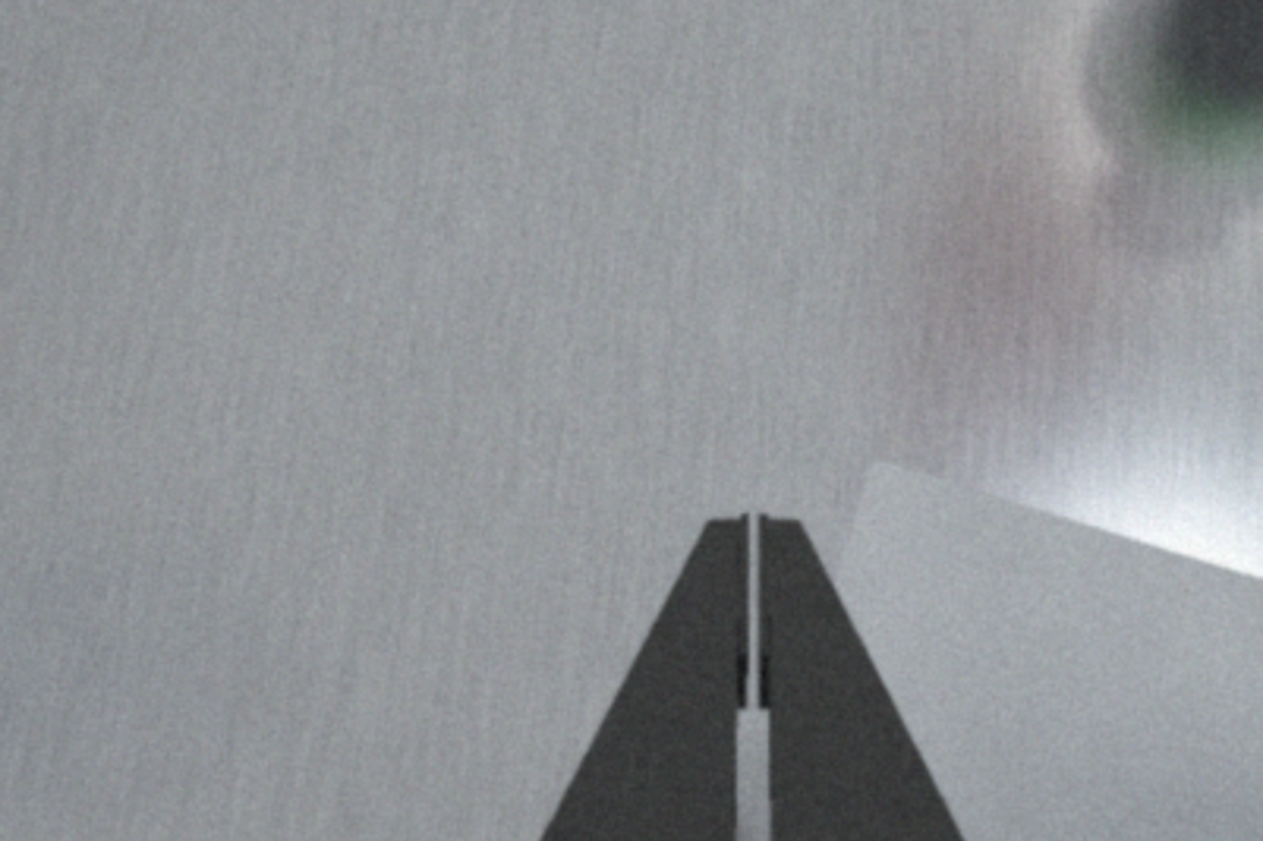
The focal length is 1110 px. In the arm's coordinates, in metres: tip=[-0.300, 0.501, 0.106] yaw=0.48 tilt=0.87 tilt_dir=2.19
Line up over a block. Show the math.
Block: pixel (1085, 697)
Where the gripper would land, going straight down: (842, 585)
Offset right in the picture ≈ 0.048 m
Offset up in the picture ≈ -0.021 m
Picture right, in the arm's axes = (cos(yaw), sin(yaw)) = (cos(0.48), sin(0.48)) = (0.887, 0.462)
Picture up, in the arm's axes = (-sin(yaw), cos(yaw)) = (-0.462, 0.887)
Move = offset right × picture right + offset up × picture up = 0.048 × (0.887, 0.462) + (-0.021) × (-0.462, 0.887) = (0.052, 0.004) m
New position = tip + move = (-0.300, 0.501) + (0.052, 0.004) = (-0.248, 0.505) m
Distance to move = √(0.052² + 0.004²) = 0.052 m
Lined up to begin with (within 0.02 m)? 0.052 ≥ 0.02, so no
